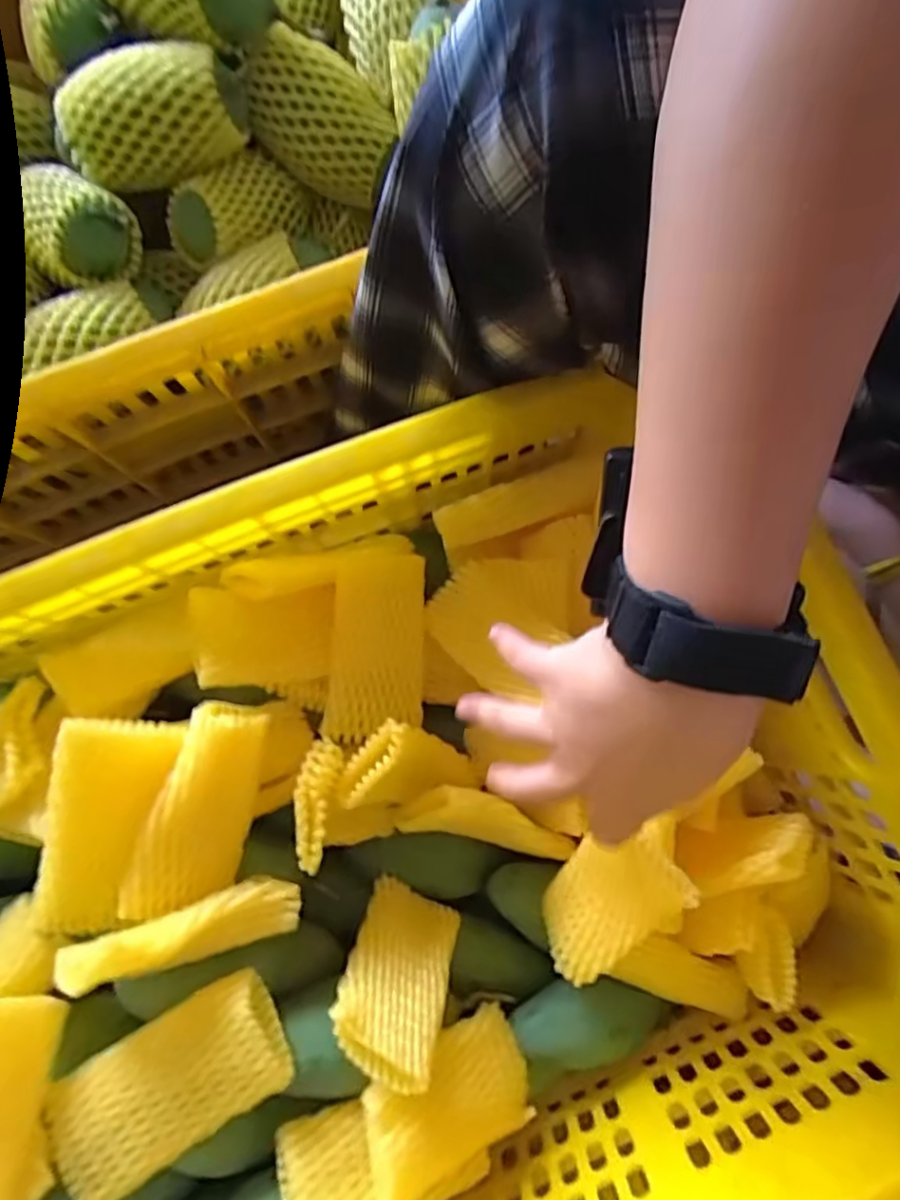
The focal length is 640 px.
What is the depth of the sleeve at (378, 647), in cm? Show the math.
Edge pixels: (377, 551), (362, 743)
Real size ≈ 11.4 cm
Size in the image = √((377 - 362)² + (743 - 551)²) = 193 px
Depth = focal length × real size / size in the image = 640 × 11.4 / 193 = 37.8 cm
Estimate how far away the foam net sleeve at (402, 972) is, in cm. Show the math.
Edge pixels: (415, 893), (370, 1083)
Real size ≈ 10.9 cm
Size in the image = √((415 - 370)² + (1083 - 893)²) = 195 px
Depth = focal length × real size / size in the image = 640 × 10.9 / 195 = 35.8 cm
